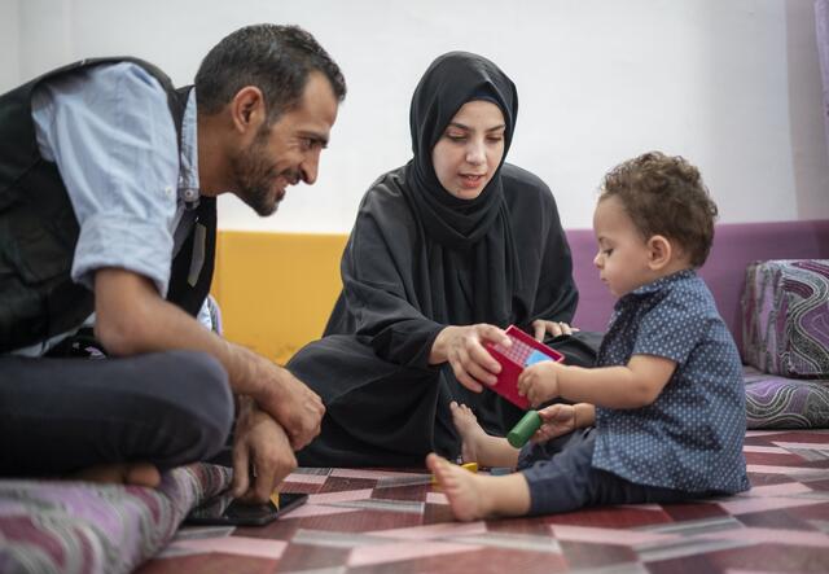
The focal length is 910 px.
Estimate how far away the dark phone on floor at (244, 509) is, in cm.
142.3
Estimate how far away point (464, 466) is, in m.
1.87
